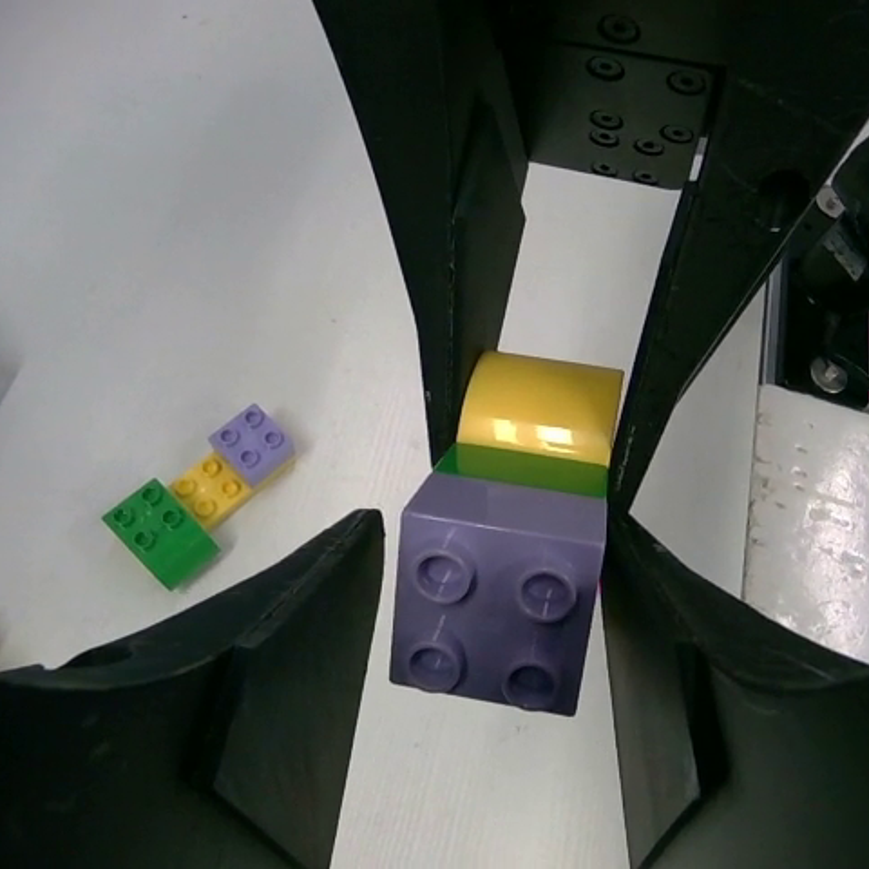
> The green brick near [151, 520]: how wide? In cm, please. Roughly is fine.
My estimate is 3 cm.
> will need to grip the lilac brick near [502, 560], how wide is it
In cm, please. Roughly is fine.
Somewhere near 3 cm.
> Estimate depth: the green brick near [151, 520]. In cm, please. Roughly is fine.
Depth: 35 cm.
> Determine the length of the yellow brick near [525, 406]. In cm, please. Roughly is fine.
About 3 cm, I think.
> Can u tell how long the green brick near [151, 520] is
In cm, please. Roughly is fine.
Maybe 5 cm.
> I'm wondering how far the lilac brick near [502, 560] is from the yellow brick near [525, 406]. In cm, please. Roughly is fine.
That's roughly 4 cm.
> What's the camera's distance to the lilac brick near [502, 560]? In cm, please. Roughly is fine.
Close to 11 cm.
